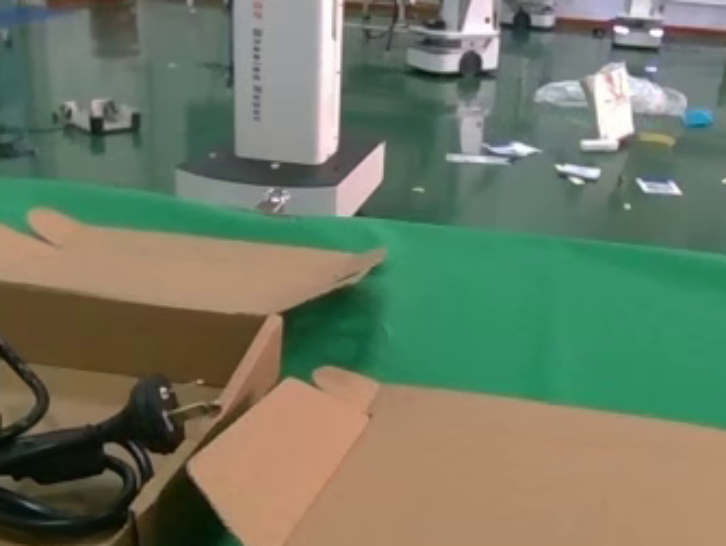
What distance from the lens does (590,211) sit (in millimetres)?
3340

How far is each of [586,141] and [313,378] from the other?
3.95m

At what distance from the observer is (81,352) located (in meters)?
0.53

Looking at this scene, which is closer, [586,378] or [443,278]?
[586,378]

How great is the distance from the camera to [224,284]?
0.61m

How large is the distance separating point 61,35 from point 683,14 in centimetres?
480.8

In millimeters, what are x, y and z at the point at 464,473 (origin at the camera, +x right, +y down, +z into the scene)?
(49, 95, 405)

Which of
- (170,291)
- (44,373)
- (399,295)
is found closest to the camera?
(44,373)

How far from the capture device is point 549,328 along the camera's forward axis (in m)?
0.60

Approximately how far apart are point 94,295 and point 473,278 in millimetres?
296

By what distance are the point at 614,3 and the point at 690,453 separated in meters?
6.85

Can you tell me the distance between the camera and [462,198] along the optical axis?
134.94 inches

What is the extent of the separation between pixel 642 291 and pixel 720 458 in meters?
0.25

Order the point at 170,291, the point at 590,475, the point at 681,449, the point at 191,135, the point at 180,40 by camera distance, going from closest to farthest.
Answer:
the point at 590,475
the point at 681,449
the point at 170,291
the point at 191,135
the point at 180,40

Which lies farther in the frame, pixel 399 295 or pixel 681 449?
pixel 399 295

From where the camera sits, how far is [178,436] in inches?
15.80

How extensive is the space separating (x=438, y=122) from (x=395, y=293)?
3982 millimetres

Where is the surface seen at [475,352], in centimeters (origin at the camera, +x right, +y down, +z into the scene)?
(7.6, 5.2, 56.7)

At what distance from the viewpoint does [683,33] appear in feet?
21.66

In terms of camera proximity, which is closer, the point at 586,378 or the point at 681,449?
the point at 681,449

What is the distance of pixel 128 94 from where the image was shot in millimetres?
4877

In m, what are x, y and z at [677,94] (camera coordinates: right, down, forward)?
(1.957, -1.114, 5.135)

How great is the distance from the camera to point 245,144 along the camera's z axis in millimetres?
2677
